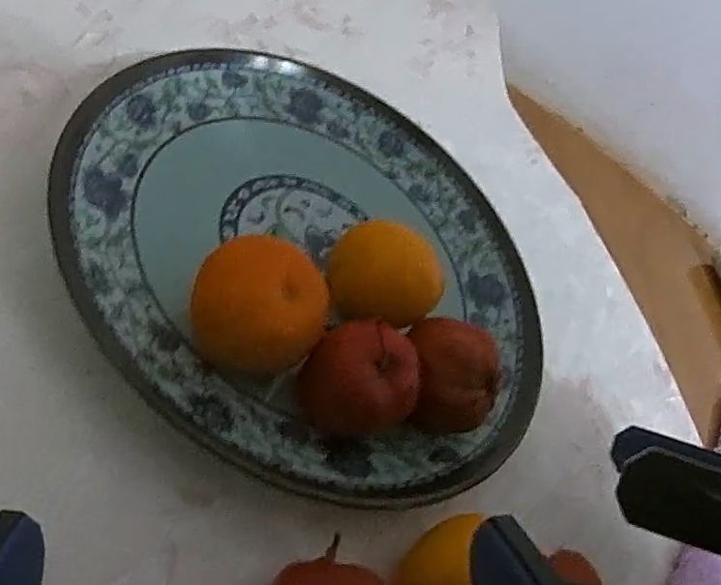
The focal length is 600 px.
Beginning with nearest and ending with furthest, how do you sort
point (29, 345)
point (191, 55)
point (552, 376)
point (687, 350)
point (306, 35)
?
point (29, 345) < point (191, 55) < point (552, 376) < point (306, 35) < point (687, 350)

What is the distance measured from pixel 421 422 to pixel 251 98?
5.41 inches

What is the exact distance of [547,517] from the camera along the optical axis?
20.4 centimetres

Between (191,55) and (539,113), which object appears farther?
(539,113)

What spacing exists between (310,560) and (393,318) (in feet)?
0.243

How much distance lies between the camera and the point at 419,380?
0.533 feet

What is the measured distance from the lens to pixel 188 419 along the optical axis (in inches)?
5.01

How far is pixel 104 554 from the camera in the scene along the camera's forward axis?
0.383 ft

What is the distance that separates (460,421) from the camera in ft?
0.539

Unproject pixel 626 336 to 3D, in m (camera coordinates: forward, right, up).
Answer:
(0.307, 0.149, -0.021)

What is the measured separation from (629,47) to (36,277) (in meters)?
0.418

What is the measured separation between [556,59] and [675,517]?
367mm

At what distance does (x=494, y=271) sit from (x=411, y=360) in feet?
0.318

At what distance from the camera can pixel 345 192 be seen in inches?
8.85

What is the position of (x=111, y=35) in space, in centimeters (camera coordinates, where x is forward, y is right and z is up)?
(21.7, -9.8, 11.1)

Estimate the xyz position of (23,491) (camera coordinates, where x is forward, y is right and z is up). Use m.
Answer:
(0.114, -0.076, -0.045)

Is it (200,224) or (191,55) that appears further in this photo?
(191,55)

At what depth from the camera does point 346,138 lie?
9.48 inches

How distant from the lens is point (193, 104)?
20.2 centimetres

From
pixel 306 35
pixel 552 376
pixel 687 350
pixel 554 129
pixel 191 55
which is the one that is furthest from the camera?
pixel 554 129

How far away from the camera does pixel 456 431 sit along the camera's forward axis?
0.169 meters

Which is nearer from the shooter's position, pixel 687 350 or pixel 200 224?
pixel 200 224

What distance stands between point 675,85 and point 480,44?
0.555 feet
